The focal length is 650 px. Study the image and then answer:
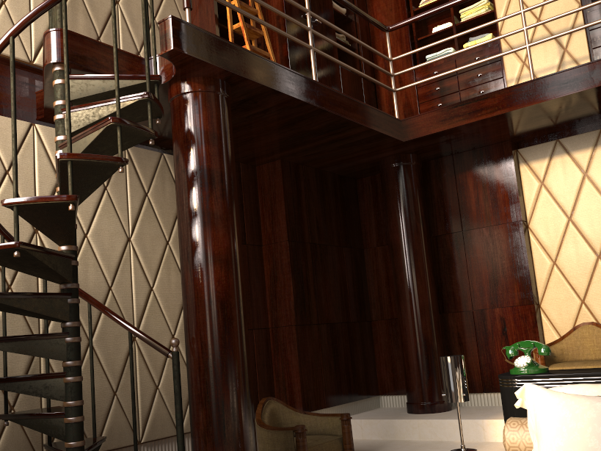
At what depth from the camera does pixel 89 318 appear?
323 centimetres

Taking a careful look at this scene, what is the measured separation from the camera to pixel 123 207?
3858mm

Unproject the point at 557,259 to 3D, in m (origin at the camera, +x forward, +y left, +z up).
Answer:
(4.68, -1.84, -0.24)

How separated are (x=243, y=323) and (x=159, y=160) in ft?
4.96

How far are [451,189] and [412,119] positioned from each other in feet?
2.52

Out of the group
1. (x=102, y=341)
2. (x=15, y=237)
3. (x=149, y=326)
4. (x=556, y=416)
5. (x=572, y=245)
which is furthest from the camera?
(x=572, y=245)

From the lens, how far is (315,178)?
16.8 feet

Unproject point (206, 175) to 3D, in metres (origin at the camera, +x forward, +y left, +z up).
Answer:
(3.15, 0.46, 0.24)

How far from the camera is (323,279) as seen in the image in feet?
16.3

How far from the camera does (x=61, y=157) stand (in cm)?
249

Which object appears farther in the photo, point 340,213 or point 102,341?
point 340,213

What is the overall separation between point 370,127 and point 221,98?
1326mm

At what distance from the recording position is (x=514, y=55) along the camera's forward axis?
5.00 meters

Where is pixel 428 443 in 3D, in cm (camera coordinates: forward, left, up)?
(425, -84, -143)

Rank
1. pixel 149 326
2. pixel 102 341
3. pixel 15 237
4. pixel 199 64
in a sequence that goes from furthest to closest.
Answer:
1. pixel 149 326
2. pixel 102 341
3. pixel 199 64
4. pixel 15 237

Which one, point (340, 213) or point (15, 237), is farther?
point (340, 213)

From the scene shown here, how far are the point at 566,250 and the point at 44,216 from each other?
3.57 metres

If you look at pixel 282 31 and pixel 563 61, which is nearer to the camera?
pixel 282 31

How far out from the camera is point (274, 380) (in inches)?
183

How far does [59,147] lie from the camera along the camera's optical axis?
2911 mm

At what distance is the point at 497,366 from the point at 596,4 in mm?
2516

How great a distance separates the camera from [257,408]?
384 centimetres

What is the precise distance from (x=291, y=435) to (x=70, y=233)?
163cm
